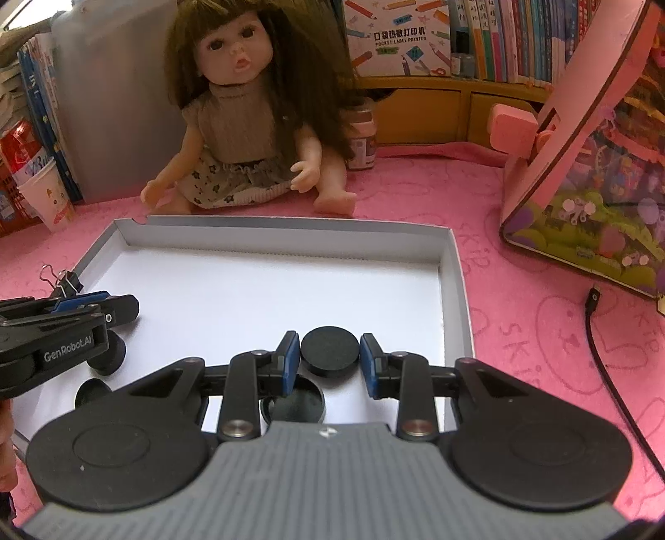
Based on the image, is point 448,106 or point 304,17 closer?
point 304,17

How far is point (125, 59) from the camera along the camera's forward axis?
0.264 metres

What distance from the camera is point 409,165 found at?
0.325 m

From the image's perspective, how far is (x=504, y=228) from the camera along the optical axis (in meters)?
0.213

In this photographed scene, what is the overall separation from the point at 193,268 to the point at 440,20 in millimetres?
357

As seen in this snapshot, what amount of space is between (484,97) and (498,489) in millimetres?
381

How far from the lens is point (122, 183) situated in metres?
0.360

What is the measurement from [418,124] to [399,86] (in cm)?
5.2

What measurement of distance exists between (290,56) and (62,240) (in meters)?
0.375

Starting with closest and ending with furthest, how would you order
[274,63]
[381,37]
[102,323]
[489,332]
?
[102,323] < [489,332] < [274,63] < [381,37]

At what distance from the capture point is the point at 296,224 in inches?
8.60

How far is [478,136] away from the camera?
0.323m

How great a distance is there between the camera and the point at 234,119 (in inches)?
10.09

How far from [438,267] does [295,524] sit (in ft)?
0.653

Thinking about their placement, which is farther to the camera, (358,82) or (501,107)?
(358,82)

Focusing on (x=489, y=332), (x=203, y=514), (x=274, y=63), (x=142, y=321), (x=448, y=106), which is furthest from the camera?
(x=448, y=106)

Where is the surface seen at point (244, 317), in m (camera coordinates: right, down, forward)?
(-0.056, 0.036, 0.200)

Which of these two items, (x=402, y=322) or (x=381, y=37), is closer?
(x=402, y=322)

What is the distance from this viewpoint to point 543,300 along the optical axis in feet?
0.604

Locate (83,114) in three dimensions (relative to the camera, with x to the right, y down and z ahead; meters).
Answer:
(-0.349, -0.213, 0.297)

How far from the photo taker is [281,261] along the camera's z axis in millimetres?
232

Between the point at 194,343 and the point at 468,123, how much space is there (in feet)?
1.189

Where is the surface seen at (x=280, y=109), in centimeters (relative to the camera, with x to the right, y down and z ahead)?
(-4.3, -13.9, 25.2)
